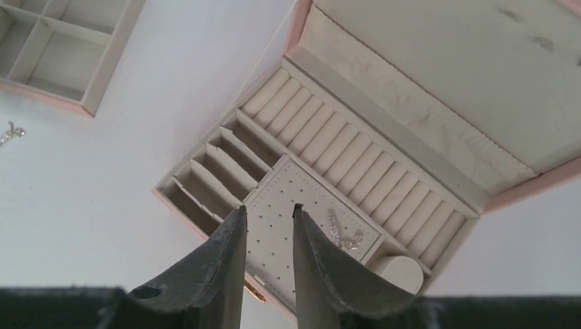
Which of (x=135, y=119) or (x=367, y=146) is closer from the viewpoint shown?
(x=367, y=146)

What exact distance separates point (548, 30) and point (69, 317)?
25.7 cm

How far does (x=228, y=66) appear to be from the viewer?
43.4 cm

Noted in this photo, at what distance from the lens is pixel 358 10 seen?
28.9 cm

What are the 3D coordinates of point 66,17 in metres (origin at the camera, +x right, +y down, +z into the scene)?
(-0.260, -0.171, 0.431)

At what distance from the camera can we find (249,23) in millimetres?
449

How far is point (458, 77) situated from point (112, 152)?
1.111 ft

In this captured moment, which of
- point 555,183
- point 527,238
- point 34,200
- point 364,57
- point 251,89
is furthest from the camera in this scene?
point 527,238

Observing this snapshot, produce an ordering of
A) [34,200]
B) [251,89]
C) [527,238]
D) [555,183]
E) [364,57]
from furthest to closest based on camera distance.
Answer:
[527,238]
[34,200]
[251,89]
[364,57]
[555,183]

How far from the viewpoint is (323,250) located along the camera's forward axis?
0.333 feet

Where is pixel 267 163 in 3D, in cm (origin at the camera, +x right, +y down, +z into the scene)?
(-2.1, -0.1, 33.9)

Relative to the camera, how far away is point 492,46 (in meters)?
0.242

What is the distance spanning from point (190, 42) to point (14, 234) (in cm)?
27.9

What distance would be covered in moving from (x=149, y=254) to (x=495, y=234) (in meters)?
0.362

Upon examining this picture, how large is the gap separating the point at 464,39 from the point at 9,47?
46.5 cm

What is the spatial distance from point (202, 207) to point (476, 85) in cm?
22.7

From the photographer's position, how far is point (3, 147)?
1.295ft

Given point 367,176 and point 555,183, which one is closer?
point 555,183

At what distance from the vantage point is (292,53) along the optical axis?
352mm

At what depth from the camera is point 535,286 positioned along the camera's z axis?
399 millimetres

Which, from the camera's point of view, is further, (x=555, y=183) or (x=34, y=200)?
(x=34, y=200)

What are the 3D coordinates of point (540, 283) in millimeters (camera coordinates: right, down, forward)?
(258, 123, 400)

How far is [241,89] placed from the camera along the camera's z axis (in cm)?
42.4
